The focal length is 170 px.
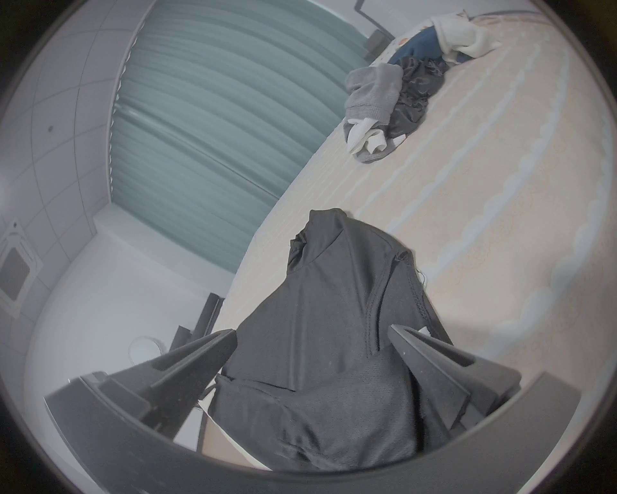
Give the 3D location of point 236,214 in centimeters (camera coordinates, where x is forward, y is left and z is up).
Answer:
(190.4, 86.5, 38.9)

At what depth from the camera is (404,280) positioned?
0.445 ft

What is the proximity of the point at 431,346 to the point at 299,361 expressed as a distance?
0.588ft

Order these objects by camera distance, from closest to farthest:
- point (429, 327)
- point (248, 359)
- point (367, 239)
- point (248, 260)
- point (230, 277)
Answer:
point (429, 327)
point (367, 239)
point (248, 359)
point (248, 260)
point (230, 277)

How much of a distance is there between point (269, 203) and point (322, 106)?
109.1 centimetres

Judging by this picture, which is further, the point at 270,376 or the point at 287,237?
the point at 287,237

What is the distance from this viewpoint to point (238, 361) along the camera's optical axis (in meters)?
0.348

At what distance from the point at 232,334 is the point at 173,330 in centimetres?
265.4

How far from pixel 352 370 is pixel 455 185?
0.202 metres

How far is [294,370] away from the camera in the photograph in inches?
7.40

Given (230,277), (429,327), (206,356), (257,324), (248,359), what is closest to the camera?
(206,356)

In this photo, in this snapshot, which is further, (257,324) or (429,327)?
(257,324)

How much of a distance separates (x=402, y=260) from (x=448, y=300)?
55 mm

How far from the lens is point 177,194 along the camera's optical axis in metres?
1.670

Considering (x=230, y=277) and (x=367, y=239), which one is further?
(x=230, y=277)

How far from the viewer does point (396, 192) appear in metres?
0.204

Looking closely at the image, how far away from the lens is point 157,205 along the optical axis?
1.737m

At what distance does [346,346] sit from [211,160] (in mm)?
1958

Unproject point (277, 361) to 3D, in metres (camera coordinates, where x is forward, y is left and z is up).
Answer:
(0.228, 0.049, -0.179)

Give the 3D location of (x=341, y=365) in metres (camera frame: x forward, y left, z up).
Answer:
(0.139, -0.032, -0.114)

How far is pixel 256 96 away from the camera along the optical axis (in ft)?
3.588

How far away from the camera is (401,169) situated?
0.214m

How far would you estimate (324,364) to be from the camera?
15.7 centimetres
